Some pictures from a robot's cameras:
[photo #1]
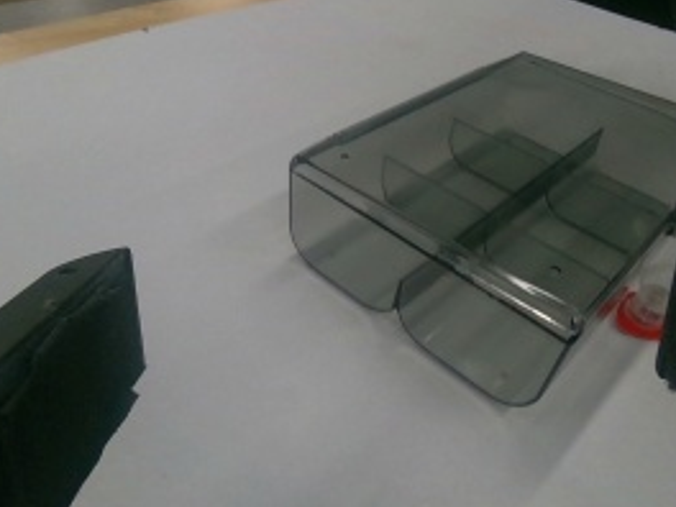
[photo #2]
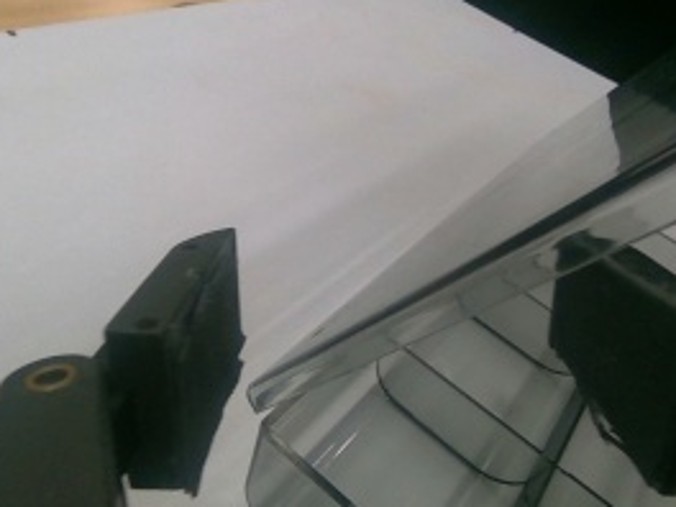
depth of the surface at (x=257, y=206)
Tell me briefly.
Roughly 246 millimetres.
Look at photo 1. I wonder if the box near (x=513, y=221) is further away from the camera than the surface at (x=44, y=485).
Yes.
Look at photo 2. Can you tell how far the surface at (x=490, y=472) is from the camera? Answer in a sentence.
I'd estimate 176 millimetres.
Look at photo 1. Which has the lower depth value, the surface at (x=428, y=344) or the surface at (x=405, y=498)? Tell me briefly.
Should be the surface at (x=405, y=498).
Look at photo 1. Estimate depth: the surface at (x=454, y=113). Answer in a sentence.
I'd say 300 millimetres.
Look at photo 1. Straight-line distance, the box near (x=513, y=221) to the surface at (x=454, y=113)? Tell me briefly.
Around 74 millimetres.
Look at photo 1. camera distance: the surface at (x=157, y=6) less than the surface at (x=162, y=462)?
No.
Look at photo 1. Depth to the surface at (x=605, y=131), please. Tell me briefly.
Roughly 305 millimetres from the viewpoint.
